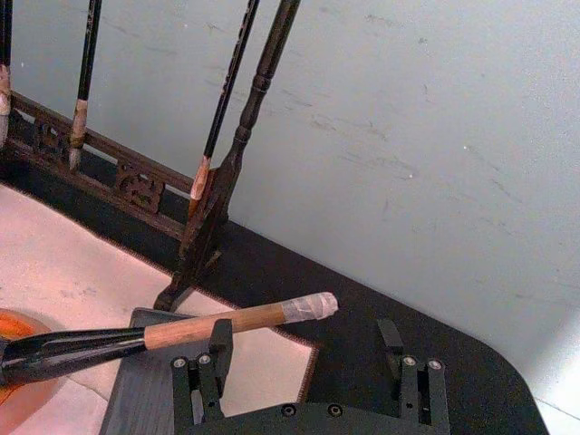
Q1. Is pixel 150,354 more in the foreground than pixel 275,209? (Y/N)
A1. Y

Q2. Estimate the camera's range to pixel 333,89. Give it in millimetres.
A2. 399 millimeters

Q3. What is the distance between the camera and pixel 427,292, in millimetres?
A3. 455 millimeters

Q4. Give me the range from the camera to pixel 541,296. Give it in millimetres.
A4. 418 millimeters

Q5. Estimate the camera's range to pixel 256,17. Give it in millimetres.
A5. 394 millimeters

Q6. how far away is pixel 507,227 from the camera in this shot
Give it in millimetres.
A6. 400 millimeters

